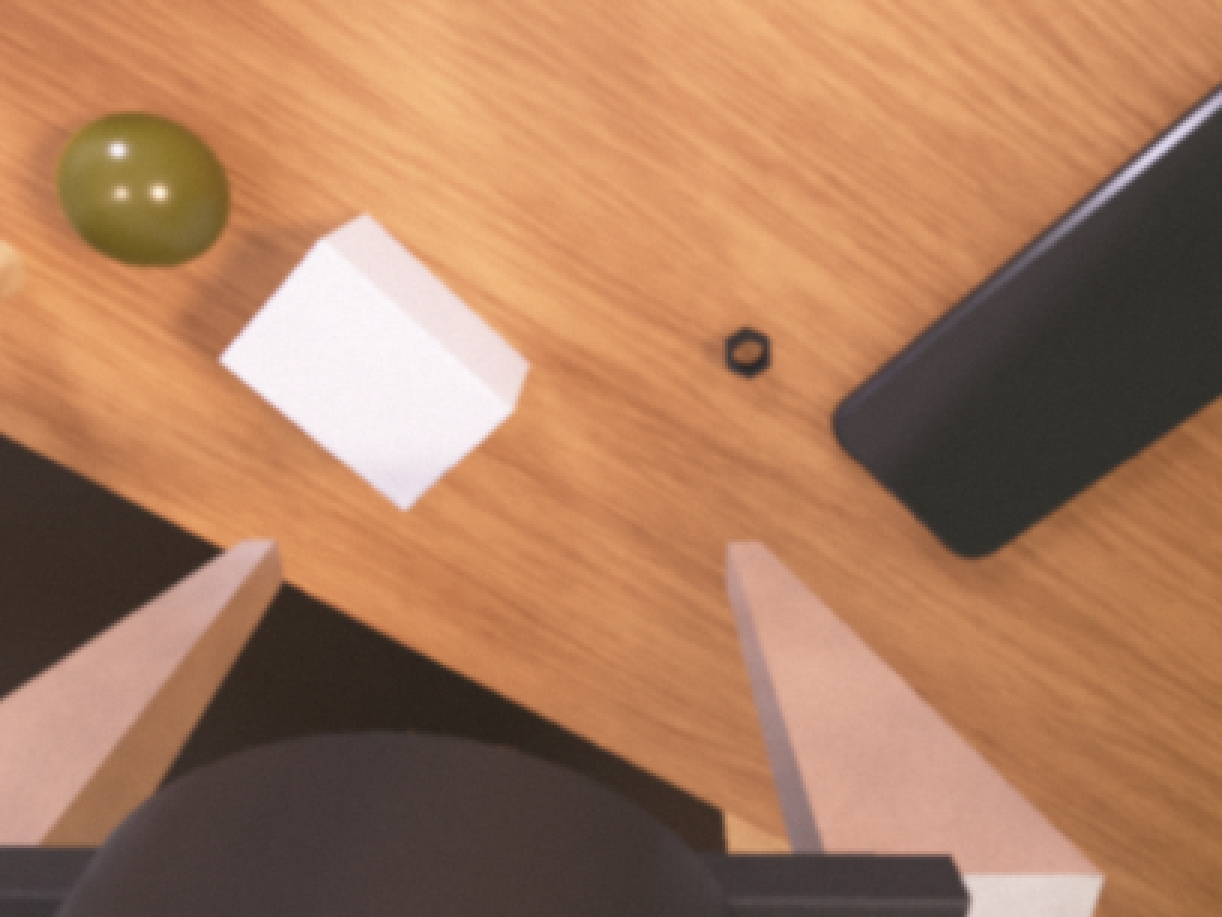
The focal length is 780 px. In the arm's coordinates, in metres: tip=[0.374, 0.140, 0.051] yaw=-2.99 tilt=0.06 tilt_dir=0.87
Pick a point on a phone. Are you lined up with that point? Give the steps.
Phone: at (1148, 298)
Spot straight below the gripper: (549, 387)
Error right in the picture ≈ 0.165 m
Error up in the picture ≈ 0.033 m
Picture right, in the arm's axes = (cos(yaw), sin(yaw)) = (cos(-2.99), sin(-2.99)) = (-0.989, -0.151)
Picture up, in the arm's axes = (-sin(yaw), cos(yaw)) = (0.151, -0.989)
Move = error right · picture right + error up · picture up = 0.165 · (-0.989, -0.151) + 0.033 · (0.151, -0.989) = (-0.158, -0.058) m
Target = tip + move = (0.374, 0.140) + (-0.158, -0.058) = (0.216, 0.082) m
Length of the move = √((-0.158)² + (-0.058)²) = 0.168 m
Lined up (within 0.02 m)? 0.168 ≥ 0.02, so no
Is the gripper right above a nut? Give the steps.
Nut: at (756, 364)
Spot straight below the gripper: (549, 387)
Error right in the picture ≈ 0.062 m
Error up in the picture ≈ 0.011 m
Picture right, in the arm's axes = (cos(yaw), sin(yaw)) = (cos(-2.99), sin(-2.99)) = (-0.989, -0.151)
Picture up, in the arm's axes = (-sin(yaw), cos(yaw)) = (0.151, -0.989)
Move = error right · picture right + error up · picture up = 0.062 · (-0.989, -0.151) + 0.011 · (0.151, -0.989) = (-0.060, -0.020) m
Target = tip + move = (0.374, 0.140) + (-0.060, -0.020) = (0.314, 0.120) m
Length of the move = √((-0.060)² + (-0.020)²) = 0.063 m
Lined up (within 0.02 m)? 0.063 ≥ 0.02, so no
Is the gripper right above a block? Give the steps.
Block: at (378, 361)
Spot straight below the gripper: (549, 387)
Error right in the picture ≈ -0.040 m
Error up in the picture ≈ 0.022 m
Picture right, in the arm's axes = (cos(yaw), sin(yaw)) = (cos(-2.99), sin(-2.99)) = (-0.989, -0.151)
Picture up, in the arm's axes = (-sin(yaw), cos(yaw)) = (0.151, -0.989)
Move = error right · picture right + error up · picture up = -0.040 · (-0.989, -0.151) + 0.022 · (0.151, -0.989) = (0.043, -0.016) m
Target = tip + move = (0.374, 0.140) + (0.043, -0.016) = (0.417, 0.124) m
Length of the move = √(0.043² + (-0.016)²) = 0.046 m
Lined up (within 0.02 m)? 0.046 ≥ 0.02, so no
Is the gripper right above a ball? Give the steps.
Ball: at (142, 190)
Spot straight below the gripper: (549, 387)
Error right in the picture ≈ -0.091 m
Error up in the picture ≈ 0.066 m
Picture right, in the arm's axes = (cos(yaw), sin(yaw)) = (cos(-2.99), sin(-2.99)) = (-0.989, -0.151)
Picture up, in the arm's axes = (-sin(yaw), cos(yaw)) = (0.151, -0.989)
Move = error right · picture right + error up · picture up = -0.091 · (-0.989, -0.151) + 0.066 · (0.151, -0.989) = (0.100, -0.052) m
Target = tip + move = (0.374, 0.140) + (0.100, -0.052) = (0.474, 0.088) m
Length of the move = √(0.100² + (-0.052)²) = 0.113 m
Lined up (within 0.02 m)? 0.113 ≥ 0.02, so no
